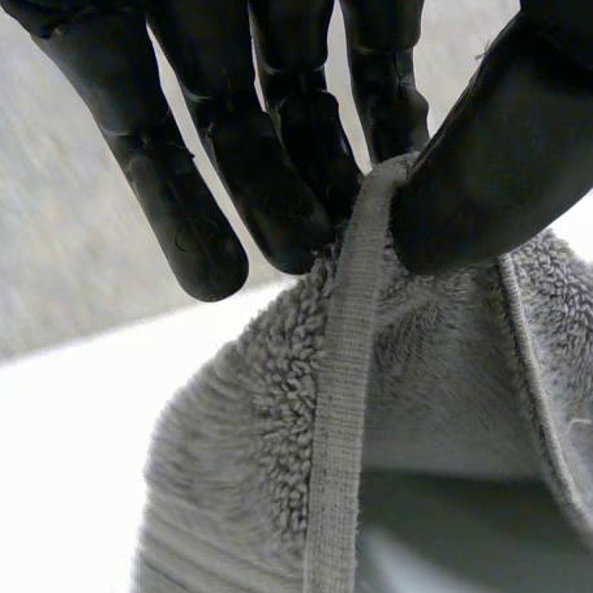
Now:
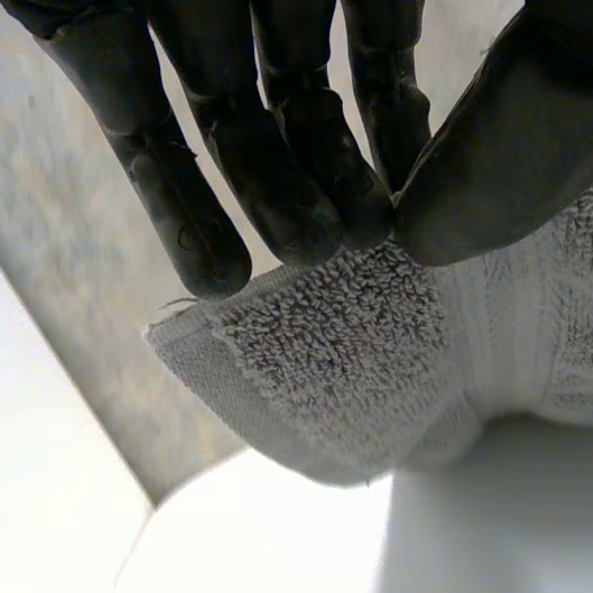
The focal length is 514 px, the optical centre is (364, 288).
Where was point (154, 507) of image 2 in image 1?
out of view
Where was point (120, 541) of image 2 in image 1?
out of view
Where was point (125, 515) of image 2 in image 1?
out of view
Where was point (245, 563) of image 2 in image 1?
out of view
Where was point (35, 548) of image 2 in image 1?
out of view
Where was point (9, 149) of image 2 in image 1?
out of view
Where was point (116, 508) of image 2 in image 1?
out of view
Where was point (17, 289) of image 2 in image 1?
out of view
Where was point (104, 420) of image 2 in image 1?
out of view
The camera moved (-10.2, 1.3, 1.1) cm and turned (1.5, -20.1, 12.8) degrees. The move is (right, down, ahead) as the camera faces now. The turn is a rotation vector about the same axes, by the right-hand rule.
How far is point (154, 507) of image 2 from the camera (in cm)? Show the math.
Same point in image 1: out of view, so can't triangulate
Estimated depth ~ 61.2 cm
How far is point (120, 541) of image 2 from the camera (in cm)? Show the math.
Same point in image 1: out of view, so can't triangulate
Estimated depth ~ 51.7 cm
